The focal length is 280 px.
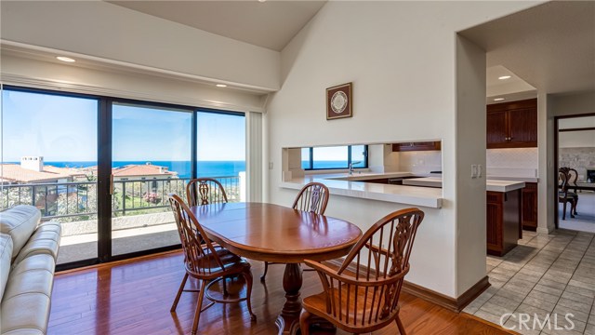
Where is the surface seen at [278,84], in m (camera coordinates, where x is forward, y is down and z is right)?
(4.23, -1.25, -0.29)

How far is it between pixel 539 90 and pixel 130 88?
581cm

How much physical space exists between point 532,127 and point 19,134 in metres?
7.06

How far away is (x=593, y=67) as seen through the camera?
10.6 feet

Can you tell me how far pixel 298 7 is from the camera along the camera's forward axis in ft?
11.3

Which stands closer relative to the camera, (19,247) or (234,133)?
(19,247)

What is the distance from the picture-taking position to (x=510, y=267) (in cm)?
314

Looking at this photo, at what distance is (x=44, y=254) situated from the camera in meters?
1.68

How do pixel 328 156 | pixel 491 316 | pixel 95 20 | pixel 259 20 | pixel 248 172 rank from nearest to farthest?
pixel 491 316 < pixel 95 20 < pixel 259 20 < pixel 248 172 < pixel 328 156

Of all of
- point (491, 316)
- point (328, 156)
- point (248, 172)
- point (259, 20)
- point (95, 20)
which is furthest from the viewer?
point (328, 156)

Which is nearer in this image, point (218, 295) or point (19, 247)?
point (19, 247)

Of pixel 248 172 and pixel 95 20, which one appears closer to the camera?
pixel 95 20

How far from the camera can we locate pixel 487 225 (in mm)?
3529

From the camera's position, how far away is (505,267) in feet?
10.3

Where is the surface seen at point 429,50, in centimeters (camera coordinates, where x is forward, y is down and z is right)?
(243, -101, 114)

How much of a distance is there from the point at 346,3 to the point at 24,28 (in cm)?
309

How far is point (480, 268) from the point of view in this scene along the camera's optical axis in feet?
8.48

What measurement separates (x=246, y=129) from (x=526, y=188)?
4.68m

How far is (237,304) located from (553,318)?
8.18 ft

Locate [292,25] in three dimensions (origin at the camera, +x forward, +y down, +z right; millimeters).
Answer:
(3746, -1883, -68)

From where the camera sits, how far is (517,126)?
491 cm

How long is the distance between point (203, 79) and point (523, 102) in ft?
17.1

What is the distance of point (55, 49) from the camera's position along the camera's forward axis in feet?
8.44
